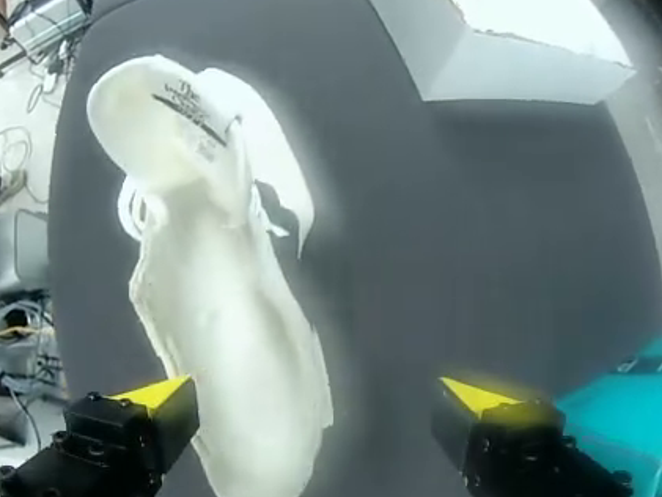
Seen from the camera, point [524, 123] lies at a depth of 293 mm.
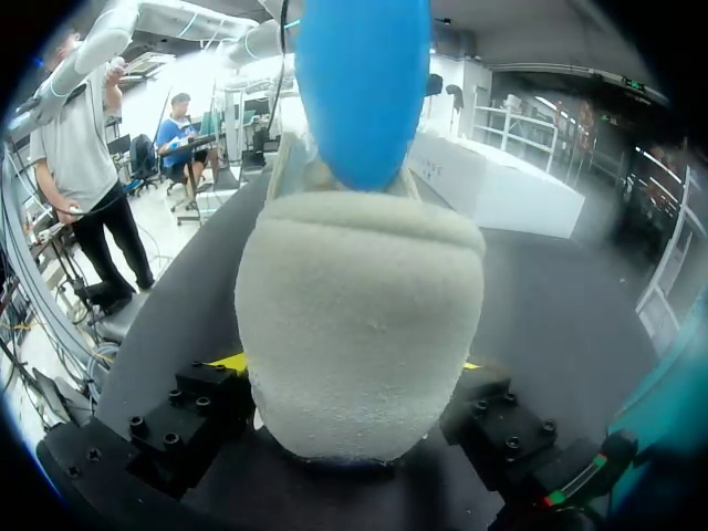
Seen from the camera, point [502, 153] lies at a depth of 495 mm.
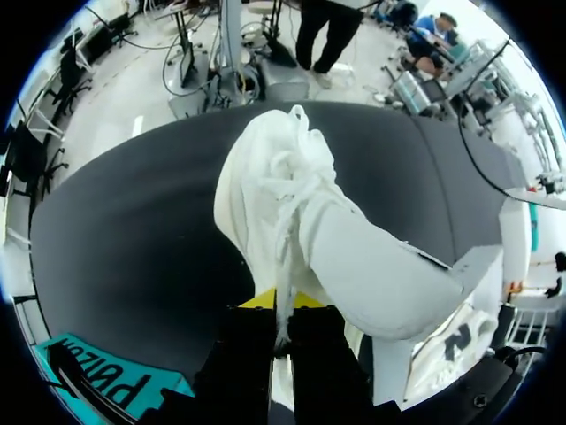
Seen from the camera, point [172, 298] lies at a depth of 205 mm.
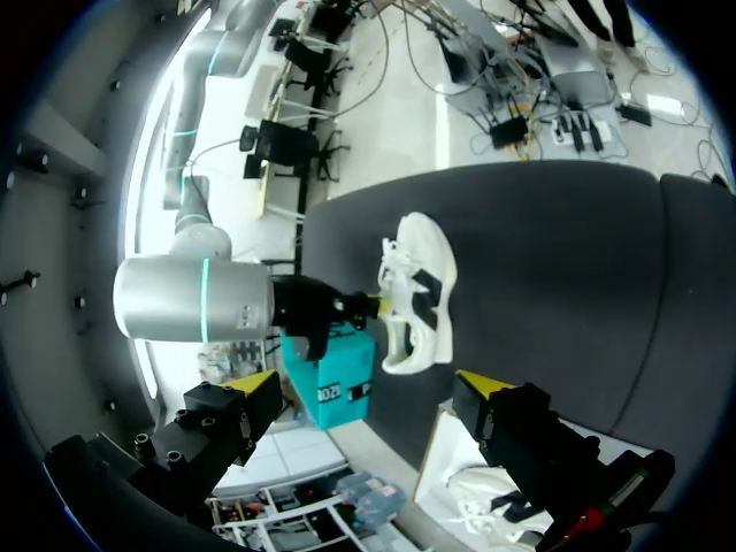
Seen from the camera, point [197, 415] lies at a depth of 60 mm.
